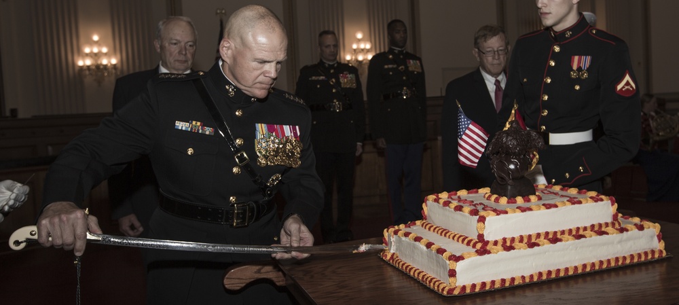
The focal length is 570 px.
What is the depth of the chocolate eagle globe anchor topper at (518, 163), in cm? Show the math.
Edges: (513, 119), (513, 198)
Actual size ≈ 22.1 cm
Size in the image = 198 − 119 = 79 px
Depth = focal length × actual size ÷ size in the image = 570 × 22.1 ÷ 79 = 159.5 cm
